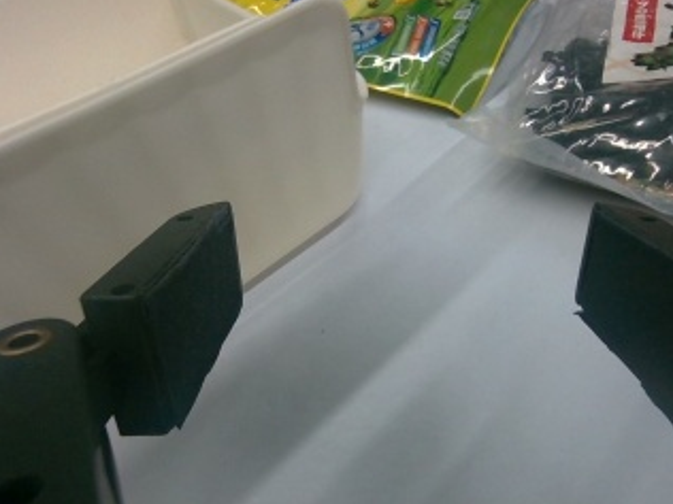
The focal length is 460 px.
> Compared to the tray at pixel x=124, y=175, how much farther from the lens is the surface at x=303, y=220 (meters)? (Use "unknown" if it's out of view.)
0.057 m
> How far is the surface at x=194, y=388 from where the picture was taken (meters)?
0.084 m
